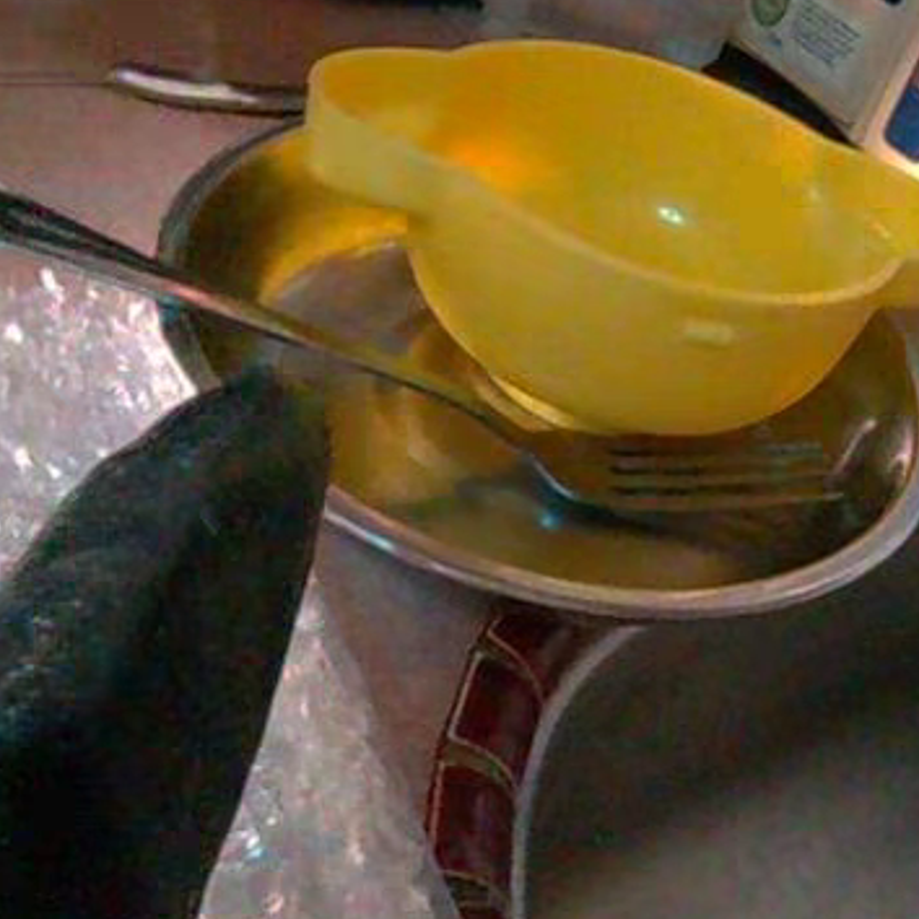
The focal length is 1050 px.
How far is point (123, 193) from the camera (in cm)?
26.3
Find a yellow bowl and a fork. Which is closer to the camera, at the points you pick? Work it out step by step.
Yellow bowl: pixel (756, 250), depth ≈ 25.8 cm
Fork: pixel (611, 471), depth ≈ 21.7 cm
Compare the depths: 21.7 < 25.8
Closer: fork
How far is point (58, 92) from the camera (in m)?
0.291
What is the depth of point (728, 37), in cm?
38.4
